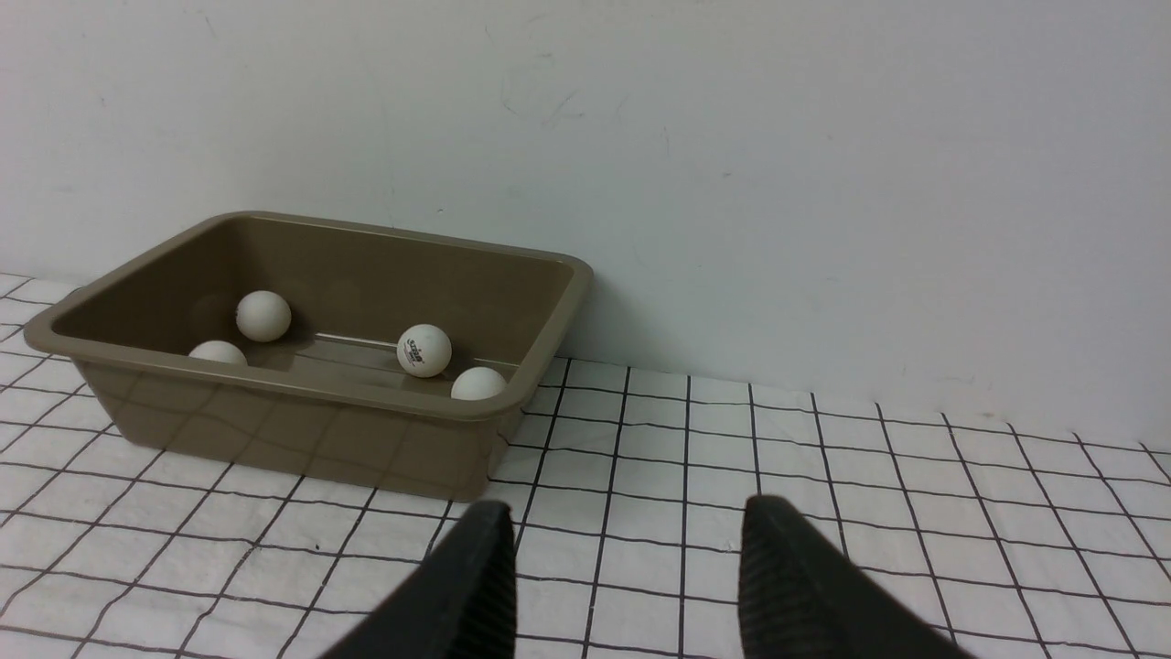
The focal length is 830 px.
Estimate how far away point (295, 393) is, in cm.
46.0
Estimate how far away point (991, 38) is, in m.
0.519
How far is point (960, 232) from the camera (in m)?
0.582
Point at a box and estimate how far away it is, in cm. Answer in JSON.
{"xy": [303, 389], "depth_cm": 45.9}
